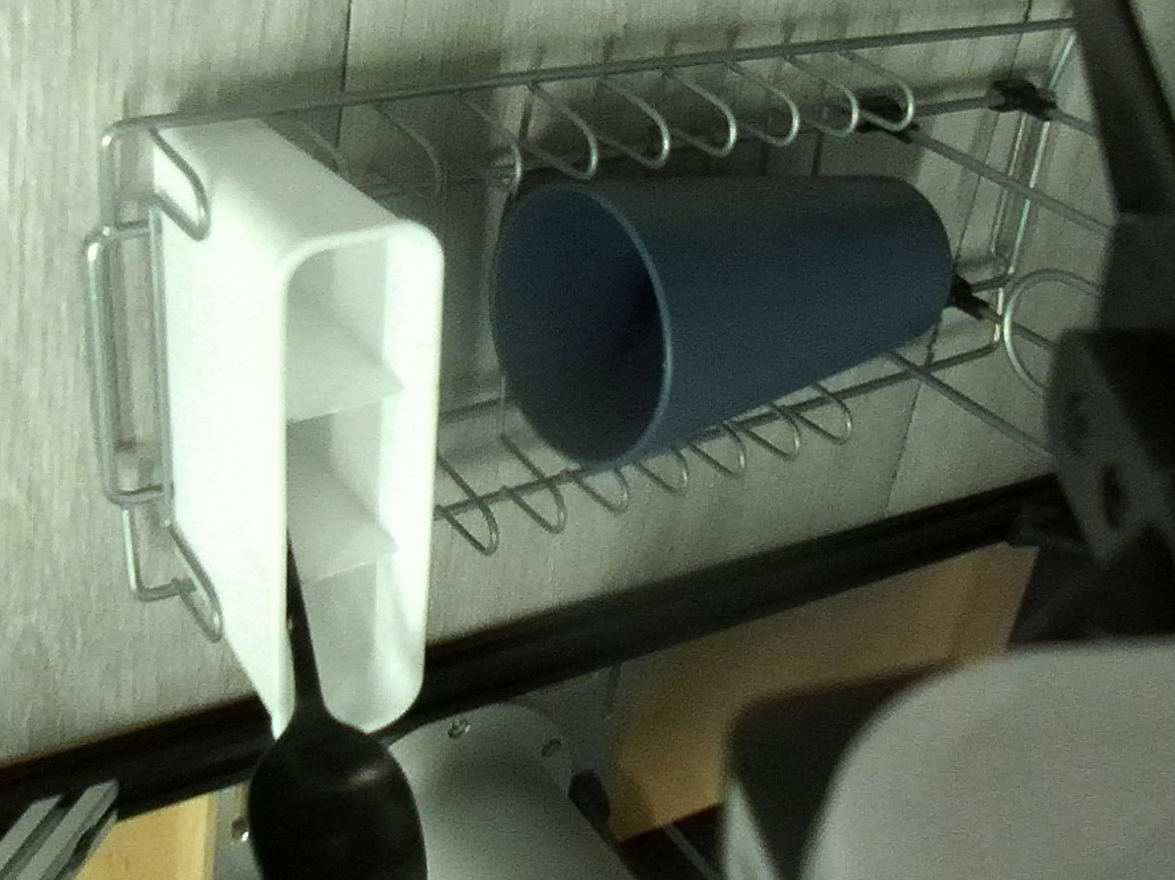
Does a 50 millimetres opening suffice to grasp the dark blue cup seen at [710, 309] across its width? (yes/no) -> no
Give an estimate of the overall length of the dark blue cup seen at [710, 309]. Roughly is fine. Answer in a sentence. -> The length of the dark blue cup seen at [710, 309] is about 158 millimetres.
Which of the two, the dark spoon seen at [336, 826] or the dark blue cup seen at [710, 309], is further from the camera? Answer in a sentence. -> Given the dark spoon seen at [336, 826] and the dark blue cup seen at [710, 309], the farther one from the lens is the dark blue cup.
